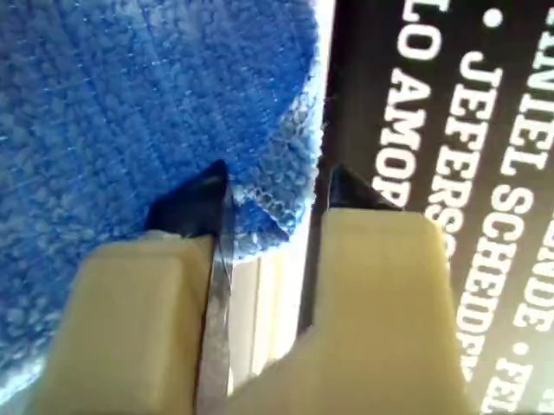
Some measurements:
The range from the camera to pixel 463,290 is 361 millimeters.
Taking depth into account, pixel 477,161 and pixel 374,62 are 103 millimeters apart.
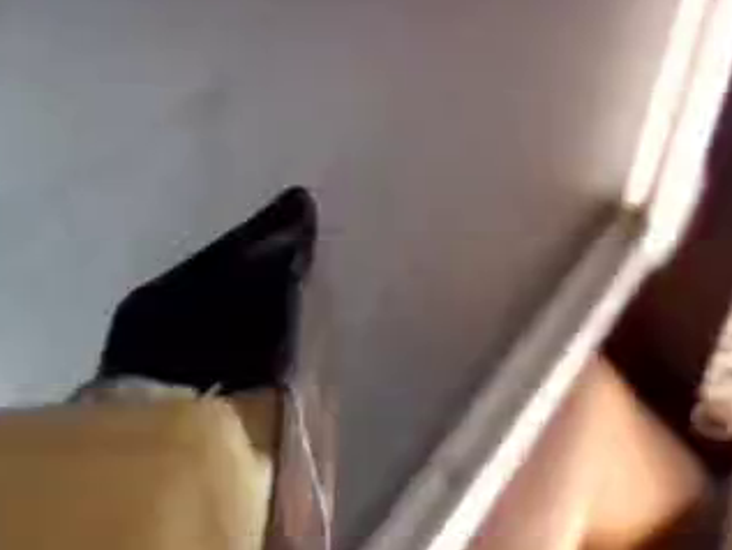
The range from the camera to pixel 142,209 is 276 millimeters.
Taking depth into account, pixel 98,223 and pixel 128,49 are 40 millimeters apart.
